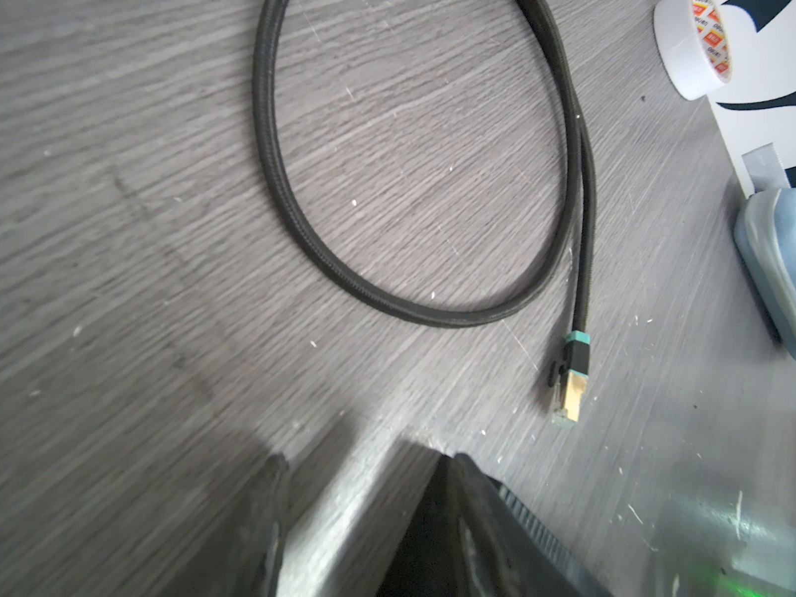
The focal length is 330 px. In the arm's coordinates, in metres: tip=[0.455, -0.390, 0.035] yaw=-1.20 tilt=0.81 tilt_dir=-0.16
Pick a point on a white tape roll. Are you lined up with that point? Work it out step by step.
White tape roll: at (690, 32)
Going straight down, the gripper lands at: (338, 463)
Error right in the image ≈ 0.301 m
Error up in the image ≈ 0.279 m
Image right, in the arm's axes = (cos(yaw), sin(yaw)) = (cos(-1.20), sin(-1.20)) = (0.362, -0.932)
Image up, in the arm's axes = (-sin(yaw), cos(yaw)) = (0.932, 0.362)
Move = error right * image right + error up * image up = 0.301 * (0.362, -0.932) + 0.279 * (0.932, 0.362) = (0.369, -0.180) m
Target = tip + move = (0.455, -0.390) + (0.369, -0.180) = (0.824, -0.570) m
Distance to move = sqrt(0.369^2 + (-0.180)^2) = 0.411 m
Lined up (within 0.02 m)? 0.411 >= 0.02, so no
